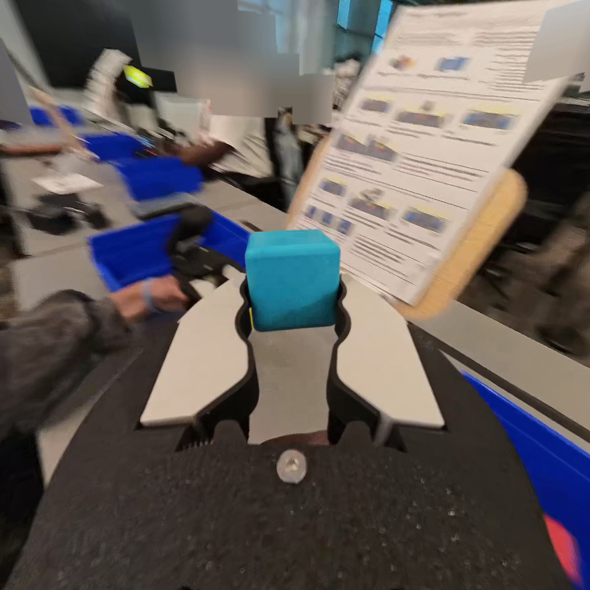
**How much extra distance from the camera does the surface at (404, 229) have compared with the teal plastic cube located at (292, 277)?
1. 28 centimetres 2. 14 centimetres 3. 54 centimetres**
1.

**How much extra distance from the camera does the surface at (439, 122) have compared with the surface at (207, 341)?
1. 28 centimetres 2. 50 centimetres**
1.

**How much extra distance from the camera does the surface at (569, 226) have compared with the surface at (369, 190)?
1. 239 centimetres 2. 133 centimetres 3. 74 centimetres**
1.

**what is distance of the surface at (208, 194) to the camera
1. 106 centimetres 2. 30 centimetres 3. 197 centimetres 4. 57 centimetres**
1.

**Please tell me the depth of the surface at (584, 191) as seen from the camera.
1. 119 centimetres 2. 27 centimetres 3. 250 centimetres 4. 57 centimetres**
1.

